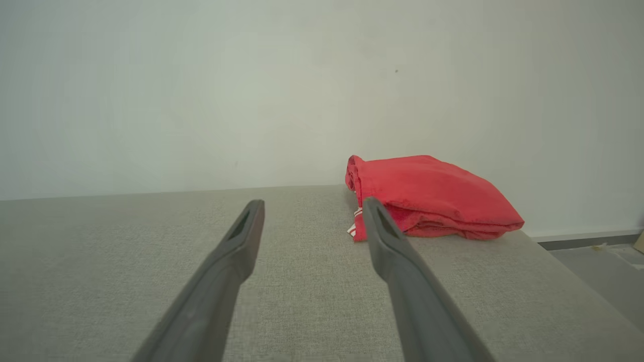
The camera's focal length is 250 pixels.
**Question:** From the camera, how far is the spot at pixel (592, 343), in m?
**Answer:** 0.197 metres, roughly.

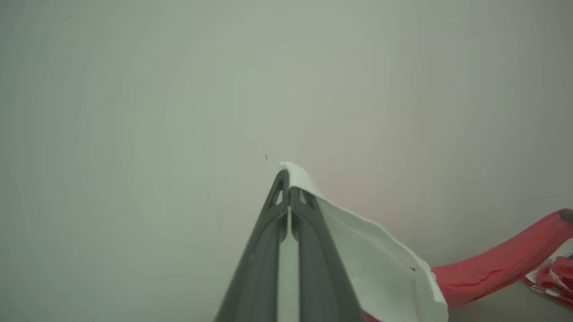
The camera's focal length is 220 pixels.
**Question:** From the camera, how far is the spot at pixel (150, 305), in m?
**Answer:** 0.382 metres, roughly.

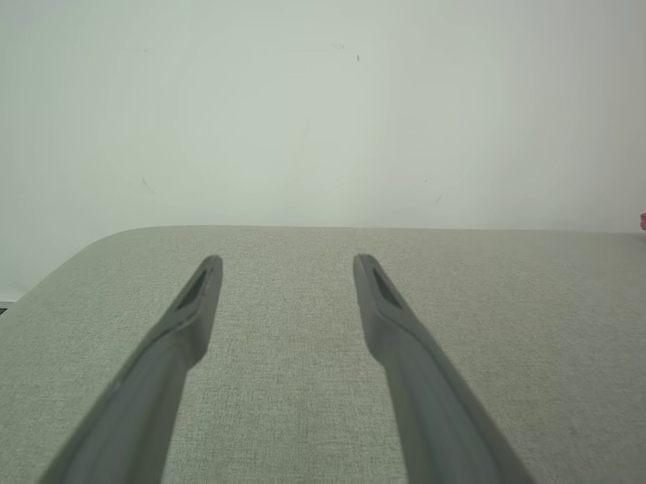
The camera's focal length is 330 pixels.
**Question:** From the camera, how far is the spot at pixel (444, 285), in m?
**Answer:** 0.360 metres, roughly.

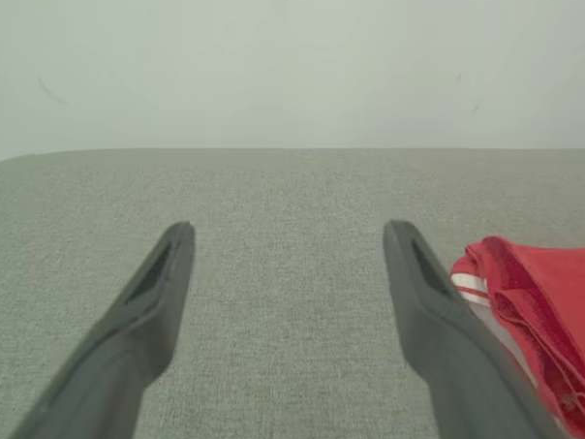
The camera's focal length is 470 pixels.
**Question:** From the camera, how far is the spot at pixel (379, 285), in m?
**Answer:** 0.289 metres, roughly.

